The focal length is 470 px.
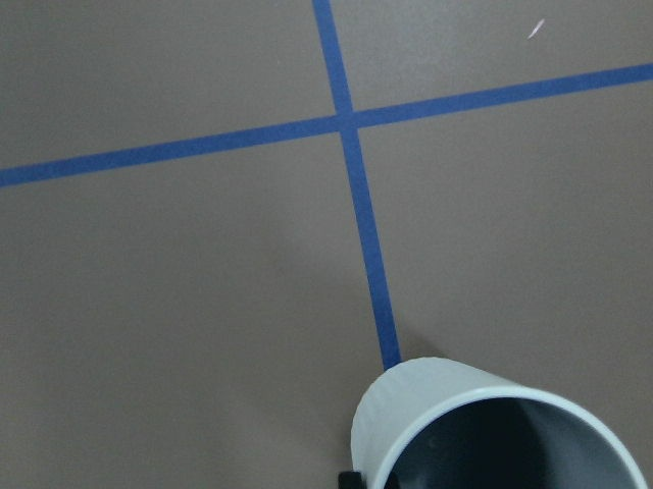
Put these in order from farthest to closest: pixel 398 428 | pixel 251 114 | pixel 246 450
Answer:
1. pixel 251 114
2. pixel 246 450
3. pixel 398 428

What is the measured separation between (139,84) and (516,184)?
0.757 ft

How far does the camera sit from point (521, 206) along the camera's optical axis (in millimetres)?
273

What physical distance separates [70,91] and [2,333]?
14.5 centimetres

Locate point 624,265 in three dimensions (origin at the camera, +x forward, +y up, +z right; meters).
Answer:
(0.269, -0.013, 0.171)

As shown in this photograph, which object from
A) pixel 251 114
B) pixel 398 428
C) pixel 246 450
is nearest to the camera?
pixel 398 428

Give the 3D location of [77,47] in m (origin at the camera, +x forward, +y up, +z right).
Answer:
(0.284, 0.118, -0.151)

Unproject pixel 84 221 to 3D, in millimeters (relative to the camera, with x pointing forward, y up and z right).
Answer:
(270, 12, -139)

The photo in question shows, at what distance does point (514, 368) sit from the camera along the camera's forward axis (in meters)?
0.26

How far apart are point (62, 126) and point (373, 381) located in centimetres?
23.3

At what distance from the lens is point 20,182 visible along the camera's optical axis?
272 millimetres

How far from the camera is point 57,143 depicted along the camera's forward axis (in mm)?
276

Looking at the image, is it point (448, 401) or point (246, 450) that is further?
point (246, 450)

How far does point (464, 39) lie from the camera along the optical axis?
285 millimetres

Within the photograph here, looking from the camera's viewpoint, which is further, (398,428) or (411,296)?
(411,296)

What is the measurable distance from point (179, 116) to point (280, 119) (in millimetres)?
60

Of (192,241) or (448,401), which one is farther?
(192,241)

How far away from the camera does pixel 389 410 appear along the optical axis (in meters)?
0.18

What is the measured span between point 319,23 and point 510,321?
209mm

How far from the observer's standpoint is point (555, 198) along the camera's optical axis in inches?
10.77

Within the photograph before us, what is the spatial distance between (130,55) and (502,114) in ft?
0.74

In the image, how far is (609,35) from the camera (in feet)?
0.93

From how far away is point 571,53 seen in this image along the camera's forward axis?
28.3 centimetres
